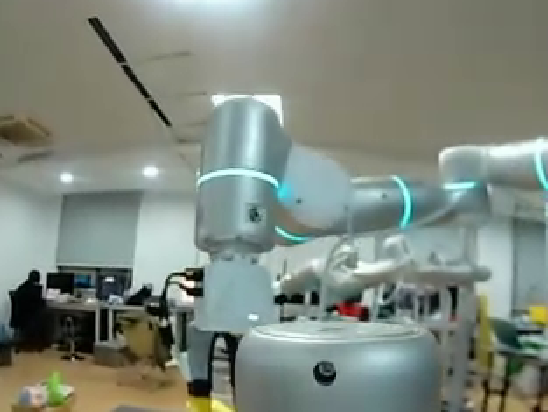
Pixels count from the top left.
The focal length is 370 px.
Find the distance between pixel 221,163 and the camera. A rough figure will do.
43 cm

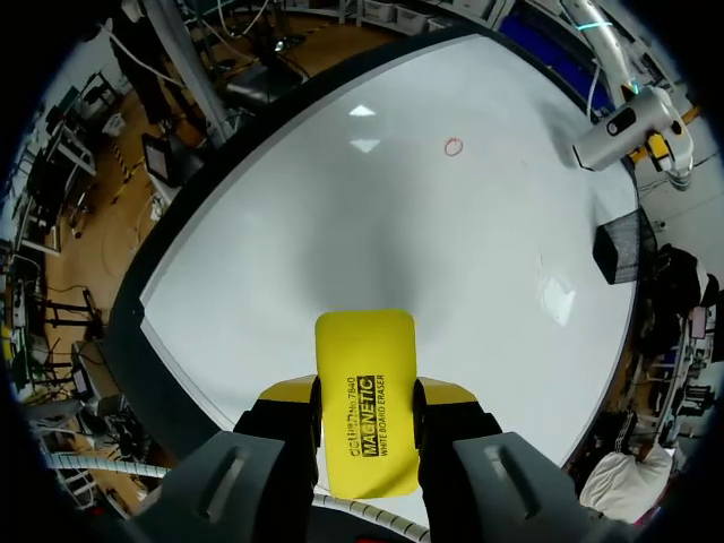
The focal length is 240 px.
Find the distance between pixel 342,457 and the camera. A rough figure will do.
9 cm

